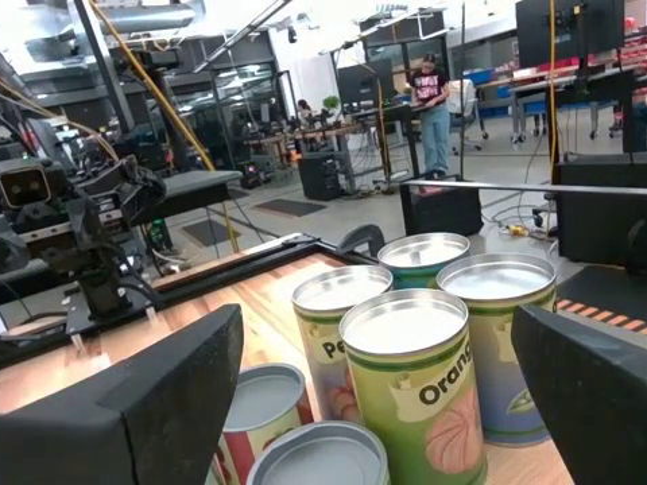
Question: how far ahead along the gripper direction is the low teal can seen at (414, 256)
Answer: About 208mm, forward only.

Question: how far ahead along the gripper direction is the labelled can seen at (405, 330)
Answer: About 98mm, forward only.

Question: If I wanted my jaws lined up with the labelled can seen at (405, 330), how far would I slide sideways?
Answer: 21mm to the right, roughly.

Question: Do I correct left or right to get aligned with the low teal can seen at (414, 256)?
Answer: That's right.

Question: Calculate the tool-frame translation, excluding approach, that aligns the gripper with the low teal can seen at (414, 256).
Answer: The gripper should go 43mm to the right and 66mm down.

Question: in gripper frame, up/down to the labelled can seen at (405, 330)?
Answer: Go 63mm down.

